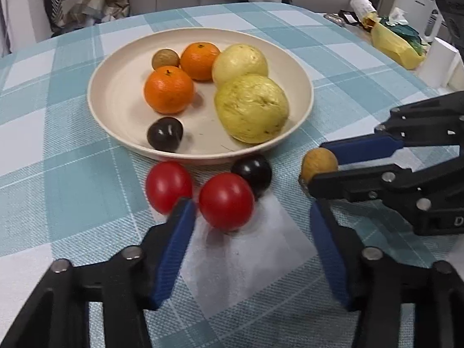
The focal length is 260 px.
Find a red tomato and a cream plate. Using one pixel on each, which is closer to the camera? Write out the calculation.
Red tomato: at (225, 197), depth ≈ 13.0 cm
Cream plate: at (118, 107), depth ≈ 19.8 cm
Comparison: 13.0 < 19.8
Answer: red tomato
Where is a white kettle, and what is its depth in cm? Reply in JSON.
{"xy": [417, 7], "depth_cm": 61.8}
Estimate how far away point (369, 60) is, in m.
0.354
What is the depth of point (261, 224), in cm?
14.9
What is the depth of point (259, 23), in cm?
38.6
